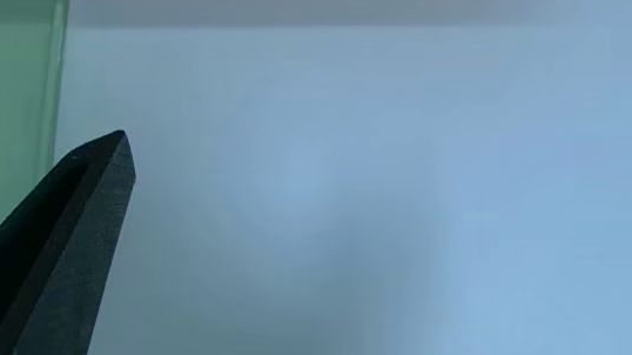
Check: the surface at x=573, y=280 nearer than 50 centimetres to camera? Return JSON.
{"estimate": true}
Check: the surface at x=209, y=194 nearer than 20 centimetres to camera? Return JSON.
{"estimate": false}
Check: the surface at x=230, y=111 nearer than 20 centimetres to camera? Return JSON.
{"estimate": false}
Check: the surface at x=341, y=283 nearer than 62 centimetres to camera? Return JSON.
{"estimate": true}
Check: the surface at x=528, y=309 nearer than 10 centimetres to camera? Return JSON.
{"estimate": false}
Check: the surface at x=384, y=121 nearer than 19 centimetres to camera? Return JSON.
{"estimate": false}
